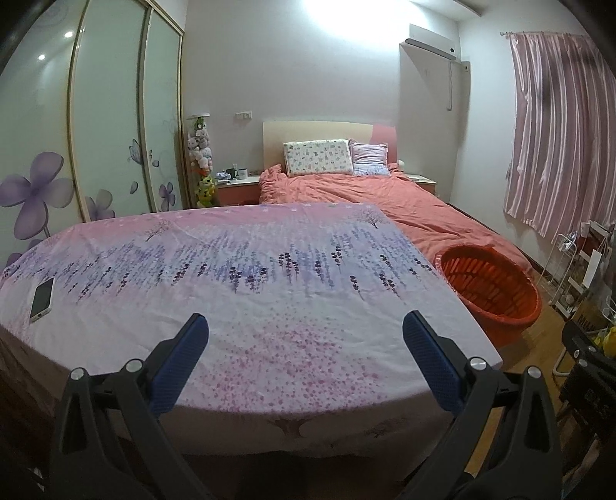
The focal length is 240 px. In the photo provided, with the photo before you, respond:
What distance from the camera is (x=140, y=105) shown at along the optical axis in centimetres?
114.8

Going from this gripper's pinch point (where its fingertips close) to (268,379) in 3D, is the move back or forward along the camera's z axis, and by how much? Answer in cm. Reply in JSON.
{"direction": "forward", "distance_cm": 8.3}

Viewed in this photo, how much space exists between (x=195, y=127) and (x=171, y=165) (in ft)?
1.483

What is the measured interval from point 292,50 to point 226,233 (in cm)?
242.2

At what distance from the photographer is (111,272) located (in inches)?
14.02

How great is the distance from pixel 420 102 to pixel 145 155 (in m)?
2.959

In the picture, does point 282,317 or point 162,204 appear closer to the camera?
point 282,317

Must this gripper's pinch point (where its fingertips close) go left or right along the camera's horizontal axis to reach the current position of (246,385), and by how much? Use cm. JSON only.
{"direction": "left", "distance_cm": 6.0}

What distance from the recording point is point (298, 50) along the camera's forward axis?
180.5 cm

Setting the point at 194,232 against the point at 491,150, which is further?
the point at 491,150

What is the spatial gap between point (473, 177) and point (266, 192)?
8.678ft

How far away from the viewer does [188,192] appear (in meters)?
2.296

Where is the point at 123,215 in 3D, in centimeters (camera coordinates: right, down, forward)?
(-116.3, -22.3, 115.2)

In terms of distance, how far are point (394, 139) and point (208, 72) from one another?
2183 mm

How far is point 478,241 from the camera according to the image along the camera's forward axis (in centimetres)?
104.8

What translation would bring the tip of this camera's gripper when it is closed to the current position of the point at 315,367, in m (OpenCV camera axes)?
(0.009, 0.089, 0.100)

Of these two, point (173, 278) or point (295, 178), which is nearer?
point (173, 278)

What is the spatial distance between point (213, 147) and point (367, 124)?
1.677 metres

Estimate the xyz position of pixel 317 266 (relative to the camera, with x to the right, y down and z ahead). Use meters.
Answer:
(0.019, 0.026, 0.399)

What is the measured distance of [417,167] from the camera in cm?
265.0

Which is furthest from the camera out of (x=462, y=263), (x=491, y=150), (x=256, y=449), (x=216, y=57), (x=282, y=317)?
(x=491, y=150)

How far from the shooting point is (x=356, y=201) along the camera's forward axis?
1569 mm

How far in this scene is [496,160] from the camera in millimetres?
2006

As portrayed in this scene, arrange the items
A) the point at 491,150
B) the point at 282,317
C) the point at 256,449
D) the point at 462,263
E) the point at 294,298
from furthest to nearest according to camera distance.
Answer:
1. the point at 491,150
2. the point at 462,263
3. the point at 294,298
4. the point at 282,317
5. the point at 256,449

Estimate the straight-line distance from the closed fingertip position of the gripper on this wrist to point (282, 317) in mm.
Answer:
174

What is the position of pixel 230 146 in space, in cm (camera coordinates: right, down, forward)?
(-80.2, -109.6, 221.0)

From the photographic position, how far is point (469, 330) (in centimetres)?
25.9
